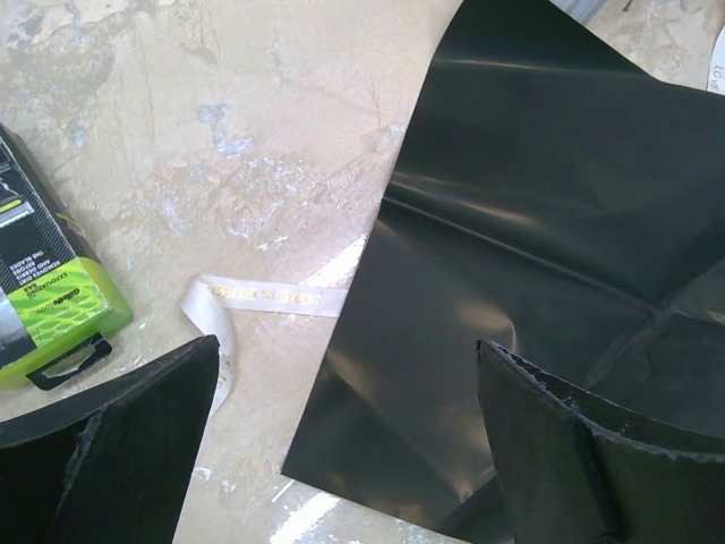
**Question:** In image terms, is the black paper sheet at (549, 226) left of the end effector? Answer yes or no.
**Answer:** No

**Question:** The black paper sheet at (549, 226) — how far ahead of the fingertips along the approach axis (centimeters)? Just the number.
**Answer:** 24

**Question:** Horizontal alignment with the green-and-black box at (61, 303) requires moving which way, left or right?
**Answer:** left

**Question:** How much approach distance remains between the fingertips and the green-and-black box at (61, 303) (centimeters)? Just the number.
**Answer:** 10

